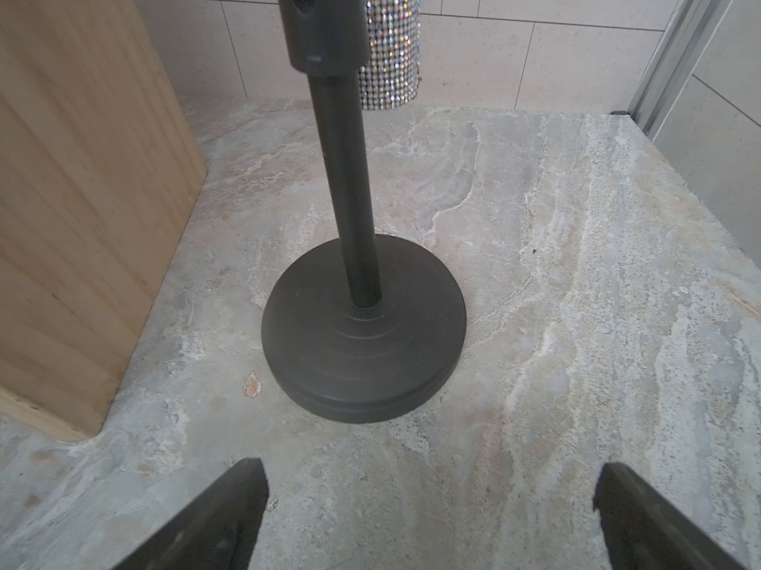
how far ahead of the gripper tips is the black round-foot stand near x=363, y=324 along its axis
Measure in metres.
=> Approximately 0.091 m.
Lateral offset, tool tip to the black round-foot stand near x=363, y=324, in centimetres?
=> 3.6 cm left or so.
